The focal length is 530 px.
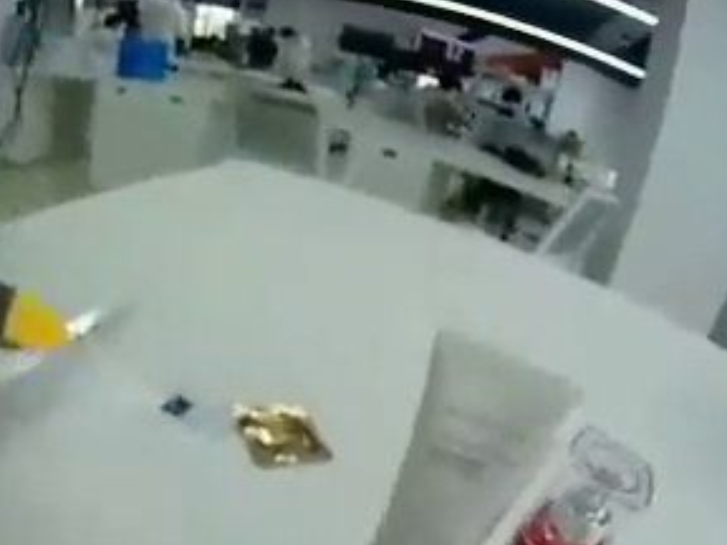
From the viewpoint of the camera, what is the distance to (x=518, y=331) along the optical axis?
2.392ft

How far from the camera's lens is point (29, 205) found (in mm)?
2507

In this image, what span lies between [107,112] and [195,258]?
2515mm

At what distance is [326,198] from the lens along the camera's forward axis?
3.658ft

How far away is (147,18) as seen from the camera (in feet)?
12.40

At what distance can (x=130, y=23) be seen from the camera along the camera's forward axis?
3.75m

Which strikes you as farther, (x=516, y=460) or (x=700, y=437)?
(x=700, y=437)

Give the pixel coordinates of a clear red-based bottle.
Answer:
(579,503)

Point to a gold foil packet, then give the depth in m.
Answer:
(278,432), 0.394 m

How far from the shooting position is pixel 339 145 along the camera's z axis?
2.53 metres

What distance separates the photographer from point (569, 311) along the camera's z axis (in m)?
0.88

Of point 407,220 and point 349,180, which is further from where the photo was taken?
point 349,180

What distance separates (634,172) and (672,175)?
0.812 feet

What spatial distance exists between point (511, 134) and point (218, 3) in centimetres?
284.6

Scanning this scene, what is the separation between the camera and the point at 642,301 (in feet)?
8.57

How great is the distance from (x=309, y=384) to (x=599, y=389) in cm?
39.6

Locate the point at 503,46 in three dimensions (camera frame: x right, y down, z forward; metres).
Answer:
(1.310, -2.012, 4.378)

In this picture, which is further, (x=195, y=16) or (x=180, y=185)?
(x=195, y=16)

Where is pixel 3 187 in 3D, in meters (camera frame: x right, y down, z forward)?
(-2.104, -0.586, 2.665)
